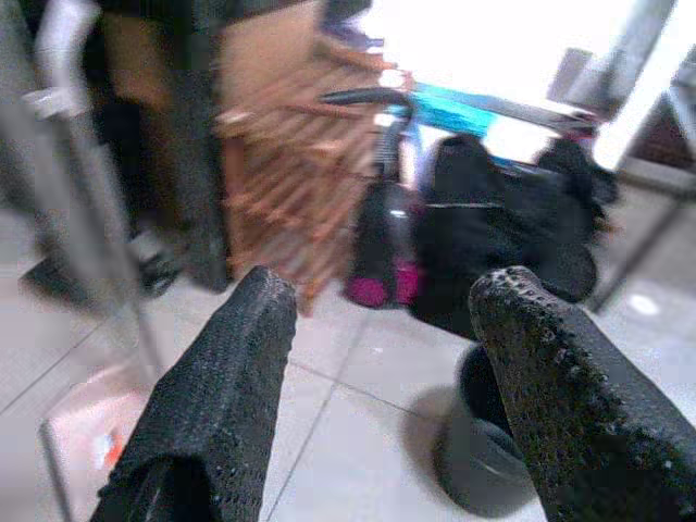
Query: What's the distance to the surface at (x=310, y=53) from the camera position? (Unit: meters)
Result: About 1.154 meters from the camera.
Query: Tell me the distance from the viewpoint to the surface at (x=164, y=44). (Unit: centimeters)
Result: It's 79.4 centimeters away.
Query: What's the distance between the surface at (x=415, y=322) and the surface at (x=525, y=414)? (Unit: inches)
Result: It comes to 39.2 inches.
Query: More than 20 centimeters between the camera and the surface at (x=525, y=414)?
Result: No
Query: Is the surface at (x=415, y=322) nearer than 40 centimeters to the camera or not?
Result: No
